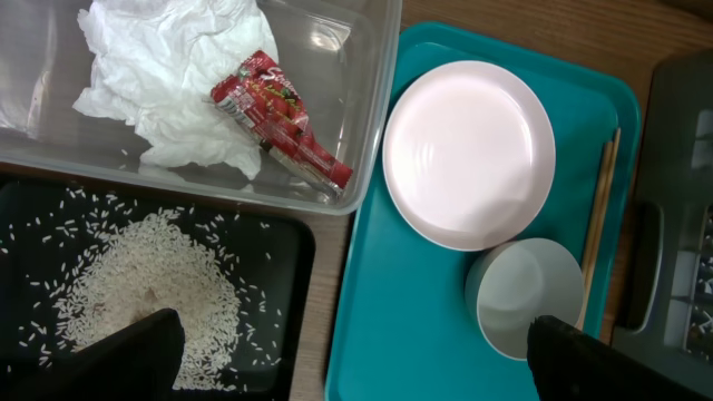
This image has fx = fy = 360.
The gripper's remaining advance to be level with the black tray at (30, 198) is 19.6 cm.
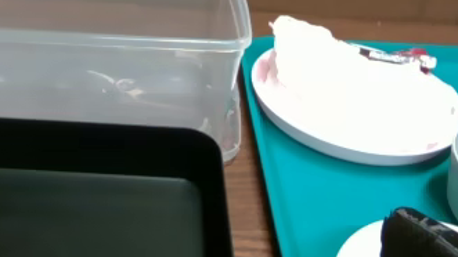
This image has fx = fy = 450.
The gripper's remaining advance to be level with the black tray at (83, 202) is 16.5 cm.
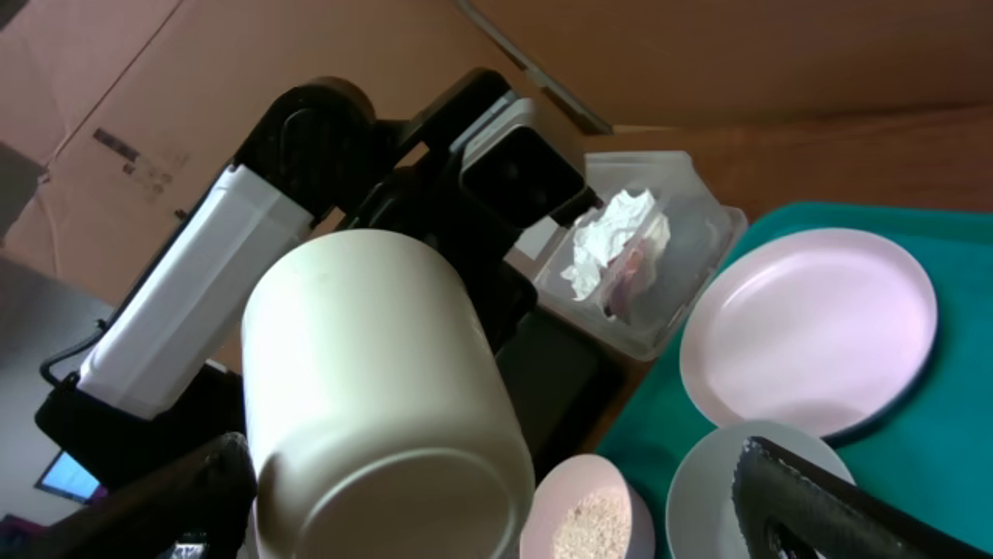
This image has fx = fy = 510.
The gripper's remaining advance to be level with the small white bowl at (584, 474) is 26.0 cm.
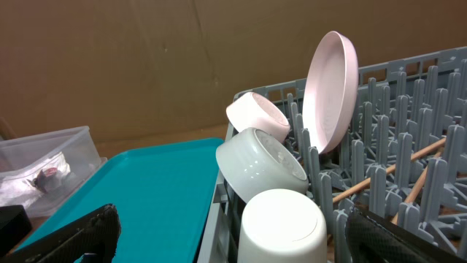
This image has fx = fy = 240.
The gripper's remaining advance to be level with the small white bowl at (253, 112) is 28.4 cm.
